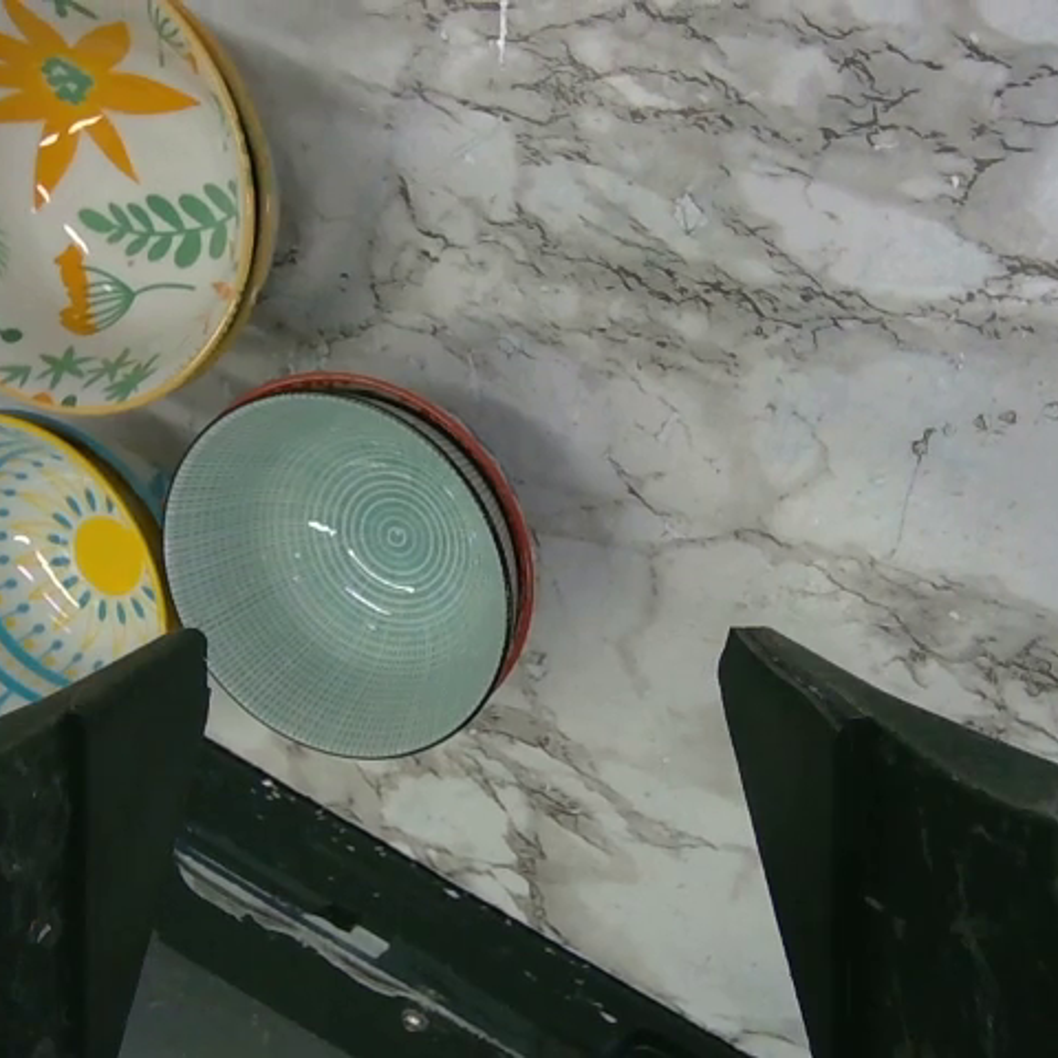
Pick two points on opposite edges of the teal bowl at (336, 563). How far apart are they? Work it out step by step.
Real size ≈ 11.3 cm
Edge pixels: (240, 405), (434, 741)
Size in pixels = √((434 − 240)² + (741 − 405)²) = 388 px
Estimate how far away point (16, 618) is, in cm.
33.4
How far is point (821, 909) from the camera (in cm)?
10.6
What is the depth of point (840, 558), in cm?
28.1
